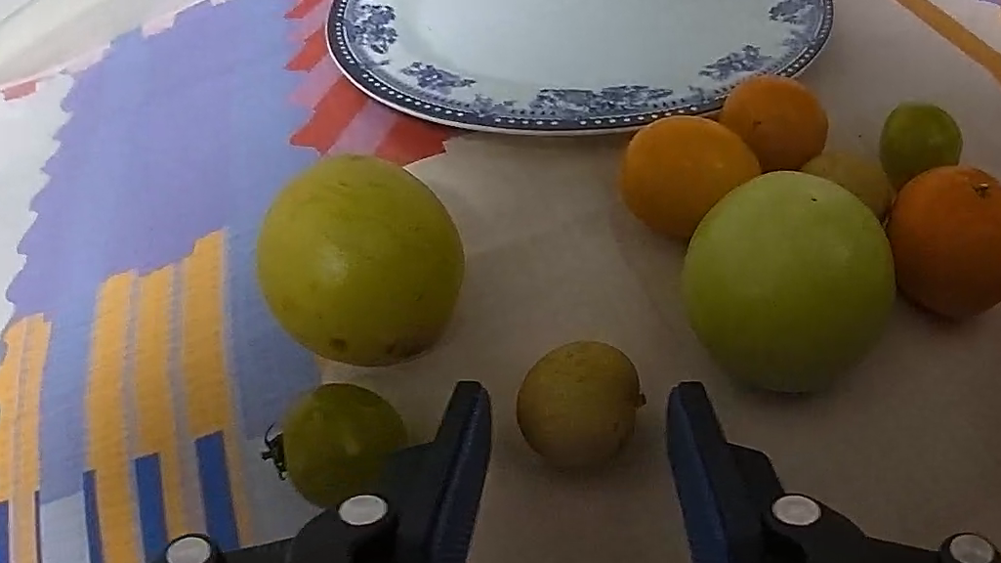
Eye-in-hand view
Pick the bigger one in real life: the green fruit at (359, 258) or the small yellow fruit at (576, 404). The green fruit
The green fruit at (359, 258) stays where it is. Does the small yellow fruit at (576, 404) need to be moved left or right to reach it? Left
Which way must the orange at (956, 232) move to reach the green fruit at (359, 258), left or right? Left
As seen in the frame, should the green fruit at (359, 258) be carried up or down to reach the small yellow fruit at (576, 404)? Down
